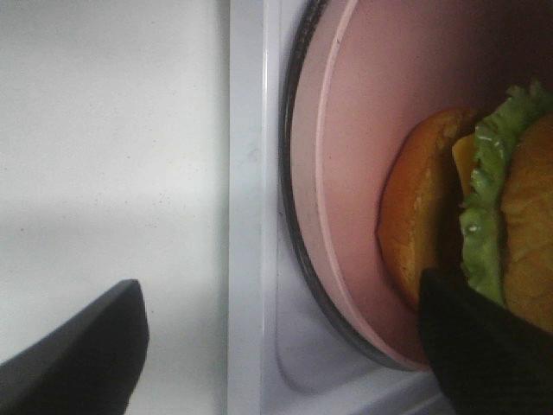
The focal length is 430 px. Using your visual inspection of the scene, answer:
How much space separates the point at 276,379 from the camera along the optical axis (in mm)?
197

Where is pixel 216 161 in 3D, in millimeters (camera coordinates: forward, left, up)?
(209, 29, 15)

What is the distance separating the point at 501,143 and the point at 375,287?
8.3 centimetres

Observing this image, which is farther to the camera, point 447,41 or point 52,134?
point 447,41

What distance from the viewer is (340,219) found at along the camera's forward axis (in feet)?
0.626

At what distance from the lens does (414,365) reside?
18.2 centimetres

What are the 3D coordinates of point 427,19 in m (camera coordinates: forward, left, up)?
(0.209, -0.072, 0.083)

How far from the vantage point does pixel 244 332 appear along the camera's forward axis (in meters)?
0.193

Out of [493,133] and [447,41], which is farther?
[447,41]

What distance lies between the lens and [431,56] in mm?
215

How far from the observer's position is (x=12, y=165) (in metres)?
0.162

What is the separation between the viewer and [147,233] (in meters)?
0.194

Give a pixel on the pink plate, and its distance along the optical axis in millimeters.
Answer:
[363, 147], 196 millimeters

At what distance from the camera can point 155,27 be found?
18.3cm

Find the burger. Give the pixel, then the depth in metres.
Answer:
(484, 216), 0.157 metres

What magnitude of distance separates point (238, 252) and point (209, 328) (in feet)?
0.171

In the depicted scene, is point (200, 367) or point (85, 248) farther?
point (200, 367)

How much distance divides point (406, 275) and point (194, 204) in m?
0.101

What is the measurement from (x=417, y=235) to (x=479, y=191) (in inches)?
1.41
